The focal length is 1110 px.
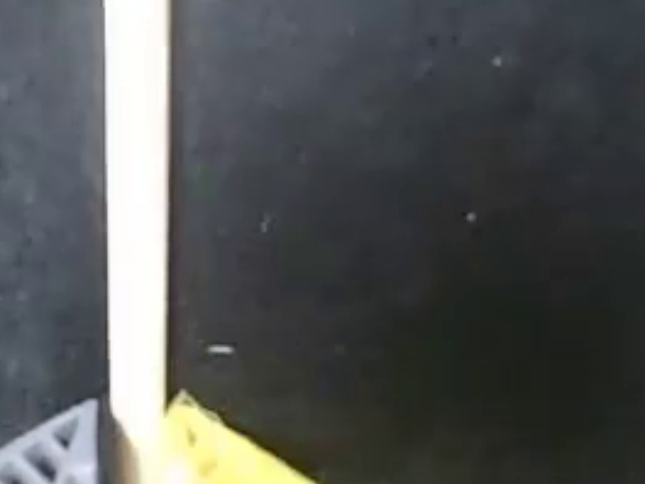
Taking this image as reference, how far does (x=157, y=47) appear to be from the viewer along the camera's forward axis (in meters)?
0.106

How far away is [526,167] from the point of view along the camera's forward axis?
113mm

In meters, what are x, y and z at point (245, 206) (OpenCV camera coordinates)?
(-0.008, -0.004, 0.113)

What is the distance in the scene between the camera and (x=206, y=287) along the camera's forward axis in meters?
0.116

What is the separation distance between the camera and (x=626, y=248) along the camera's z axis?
11.7 centimetres

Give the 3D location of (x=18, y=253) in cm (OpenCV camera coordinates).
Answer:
(-3.1, 0.1, 11.1)

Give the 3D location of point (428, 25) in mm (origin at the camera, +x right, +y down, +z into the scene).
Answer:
(10, -20, 107)

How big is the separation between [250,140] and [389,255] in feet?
0.063

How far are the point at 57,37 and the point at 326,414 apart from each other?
50 millimetres

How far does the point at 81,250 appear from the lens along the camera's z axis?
0.368ft

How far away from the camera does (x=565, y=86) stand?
110mm

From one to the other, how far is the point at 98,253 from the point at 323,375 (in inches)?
1.11

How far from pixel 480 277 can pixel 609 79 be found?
23mm

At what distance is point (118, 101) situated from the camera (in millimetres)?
107

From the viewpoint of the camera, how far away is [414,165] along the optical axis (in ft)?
0.370

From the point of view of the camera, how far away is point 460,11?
0.106m

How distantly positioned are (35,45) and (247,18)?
0.067 ft

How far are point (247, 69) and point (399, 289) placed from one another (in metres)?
0.028
